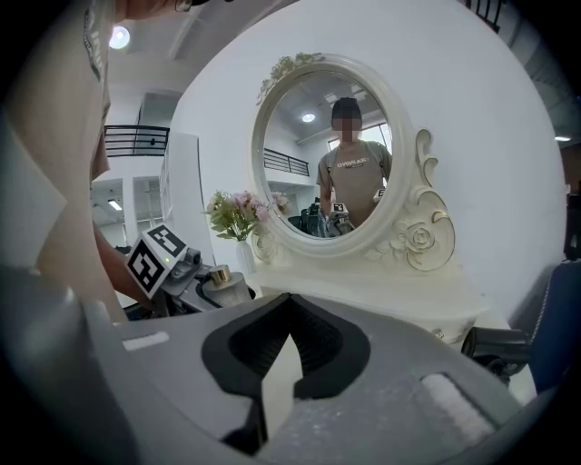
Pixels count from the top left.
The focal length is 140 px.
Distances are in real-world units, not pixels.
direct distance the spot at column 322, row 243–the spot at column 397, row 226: 8 inches.
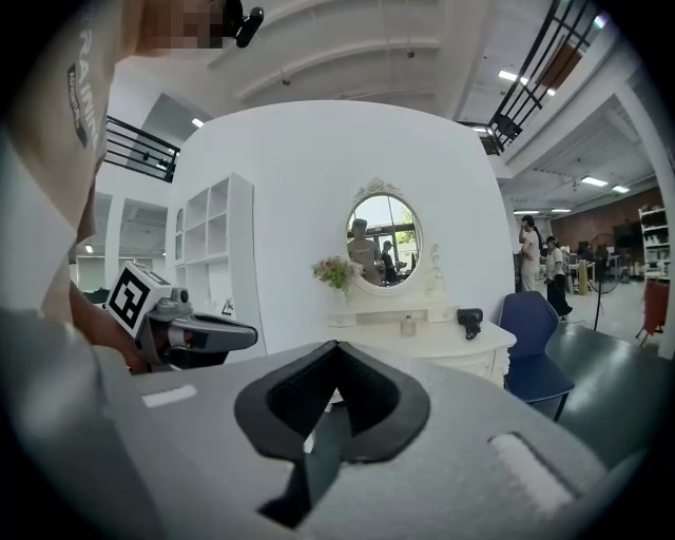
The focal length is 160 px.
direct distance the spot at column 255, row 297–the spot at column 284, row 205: 30 inches.
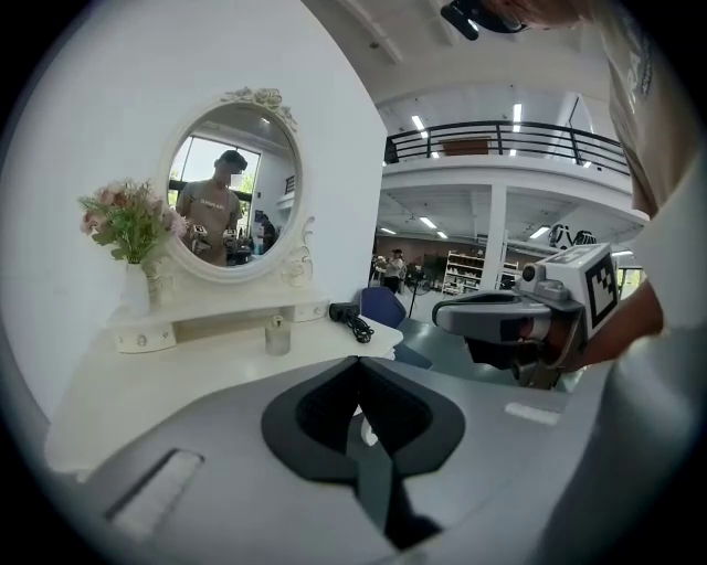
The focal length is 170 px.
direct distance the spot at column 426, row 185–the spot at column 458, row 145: 39 inches.
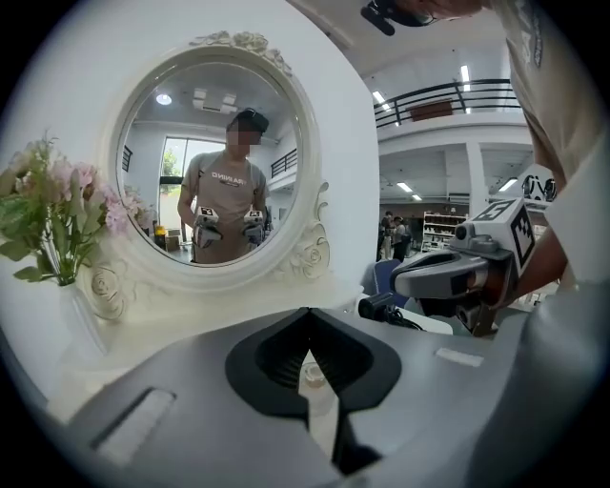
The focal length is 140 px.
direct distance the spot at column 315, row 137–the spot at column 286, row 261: 15 inches.
